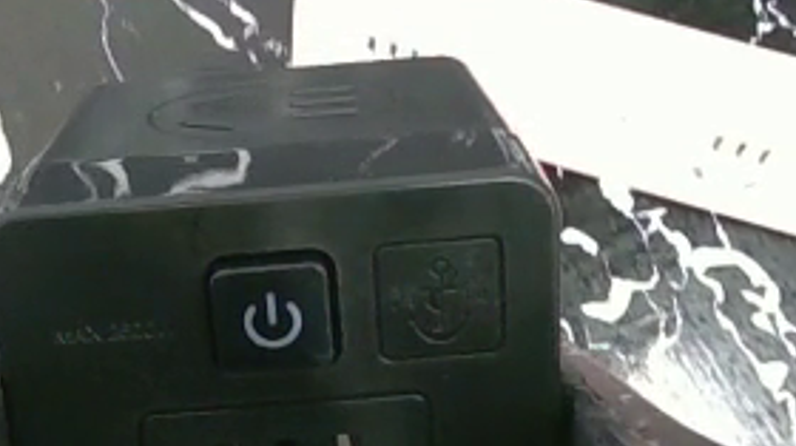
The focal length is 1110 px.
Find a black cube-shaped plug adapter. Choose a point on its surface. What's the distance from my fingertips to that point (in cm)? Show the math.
Where the fingertips would meet: pixel (302, 362), depth ≈ 14.9 cm
Black cube-shaped plug adapter: pixel (271, 285), depth ≈ 11.2 cm
Forward = object depth - fingertip depth = 11.2 - 14.9 = -3.7 cm
Right of the fingertips ≈ -0.3 cm
Down from the fingertips ≈ -1.2 cm
Total distance = √(forward² + right² + down²) = √((-3.7)² + (-0.3)² + (-1.2)²) = 3.9 cm
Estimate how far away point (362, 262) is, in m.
0.112
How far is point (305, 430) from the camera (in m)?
0.117
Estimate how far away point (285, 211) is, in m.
0.110
